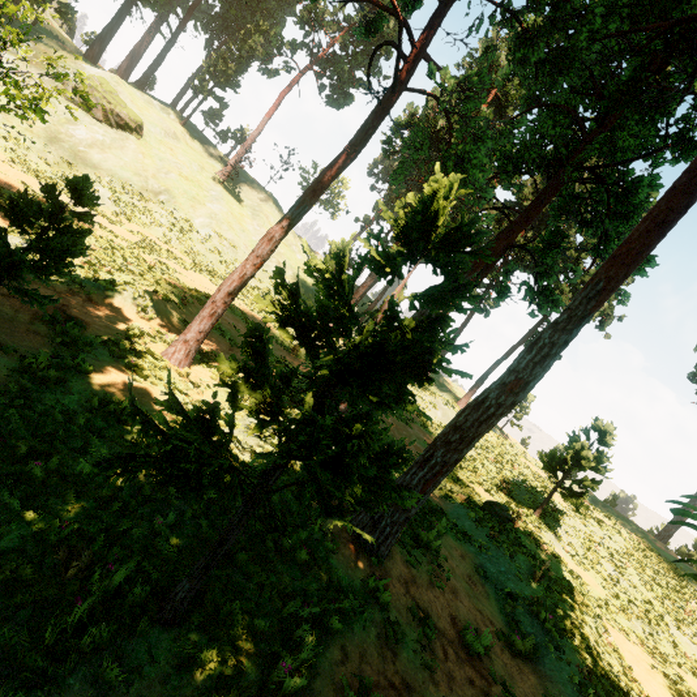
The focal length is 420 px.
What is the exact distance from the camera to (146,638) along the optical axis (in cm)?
494

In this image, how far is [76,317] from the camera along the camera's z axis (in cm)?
1132

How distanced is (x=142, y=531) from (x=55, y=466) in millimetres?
1602

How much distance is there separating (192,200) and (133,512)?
37714 millimetres

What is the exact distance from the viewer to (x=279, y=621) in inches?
248

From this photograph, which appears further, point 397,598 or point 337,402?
point 397,598

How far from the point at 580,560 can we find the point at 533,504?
10.8ft

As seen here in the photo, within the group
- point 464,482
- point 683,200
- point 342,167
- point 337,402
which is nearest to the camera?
point 337,402

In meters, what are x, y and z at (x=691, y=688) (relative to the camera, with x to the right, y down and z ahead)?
(12.99, 12.83, 15.89)

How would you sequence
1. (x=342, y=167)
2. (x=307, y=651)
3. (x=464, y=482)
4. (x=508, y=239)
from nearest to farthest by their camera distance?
(x=307, y=651)
(x=342, y=167)
(x=508, y=239)
(x=464, y=482)

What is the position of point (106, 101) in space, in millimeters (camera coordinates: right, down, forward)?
(-21172, -21746, 36508)

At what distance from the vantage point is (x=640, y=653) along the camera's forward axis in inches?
655

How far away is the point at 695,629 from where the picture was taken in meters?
20.6

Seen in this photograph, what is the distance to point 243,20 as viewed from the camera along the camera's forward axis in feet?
183

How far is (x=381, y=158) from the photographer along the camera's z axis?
62898mm

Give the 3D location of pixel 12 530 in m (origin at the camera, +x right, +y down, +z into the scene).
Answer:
(-4.19, 2.26, 5.41)

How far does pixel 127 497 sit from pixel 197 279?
20.8 meters

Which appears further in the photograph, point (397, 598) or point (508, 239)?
point (508, 239)

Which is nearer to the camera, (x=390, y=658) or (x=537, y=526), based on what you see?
(x=390, y=658)

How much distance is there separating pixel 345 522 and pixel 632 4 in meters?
15.0

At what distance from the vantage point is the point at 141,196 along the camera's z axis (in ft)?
111

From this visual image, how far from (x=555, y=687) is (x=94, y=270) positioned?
1834 centimetres

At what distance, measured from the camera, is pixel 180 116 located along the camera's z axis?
55375 mm
